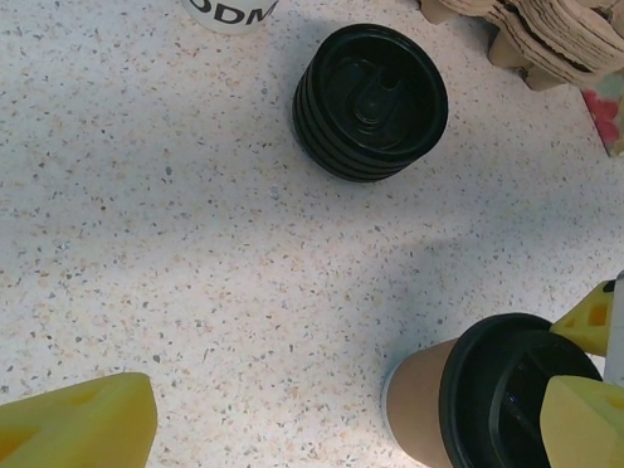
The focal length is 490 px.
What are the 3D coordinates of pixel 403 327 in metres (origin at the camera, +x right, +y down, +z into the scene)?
(0.059, 0.060, 0.313)

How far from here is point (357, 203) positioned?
1.069 ft

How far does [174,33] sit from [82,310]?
0.586ft

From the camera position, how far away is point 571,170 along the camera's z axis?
1.330ft

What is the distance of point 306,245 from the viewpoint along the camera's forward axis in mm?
305

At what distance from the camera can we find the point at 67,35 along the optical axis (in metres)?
0.29

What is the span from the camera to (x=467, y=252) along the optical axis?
34.6 cm

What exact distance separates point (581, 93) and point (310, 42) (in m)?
0.27

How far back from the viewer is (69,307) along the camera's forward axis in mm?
253

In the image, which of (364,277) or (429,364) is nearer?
(429,364)

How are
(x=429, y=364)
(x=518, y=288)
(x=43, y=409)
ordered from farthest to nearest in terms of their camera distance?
(x=518, y=288)
(x=429, y=364)
(x=43, y=409)

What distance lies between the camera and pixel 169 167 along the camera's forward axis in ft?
0.95

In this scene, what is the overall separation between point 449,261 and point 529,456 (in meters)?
0.16

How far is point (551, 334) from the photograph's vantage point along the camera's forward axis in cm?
21.8

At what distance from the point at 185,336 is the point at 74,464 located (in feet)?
0.66

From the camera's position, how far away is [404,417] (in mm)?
264

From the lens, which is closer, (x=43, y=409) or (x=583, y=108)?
(x=43, y=409)

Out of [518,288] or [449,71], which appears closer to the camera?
[518,288]

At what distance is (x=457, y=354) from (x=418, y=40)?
0.878 feet

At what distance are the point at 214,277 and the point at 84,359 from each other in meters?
0.08

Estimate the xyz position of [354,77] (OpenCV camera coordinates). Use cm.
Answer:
(2.6, -9.8, 30.2)

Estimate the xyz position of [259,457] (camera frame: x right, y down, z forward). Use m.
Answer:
(-0.027, 0.118, 0.264)

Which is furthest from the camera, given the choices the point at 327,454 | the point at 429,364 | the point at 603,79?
the point at 603,79
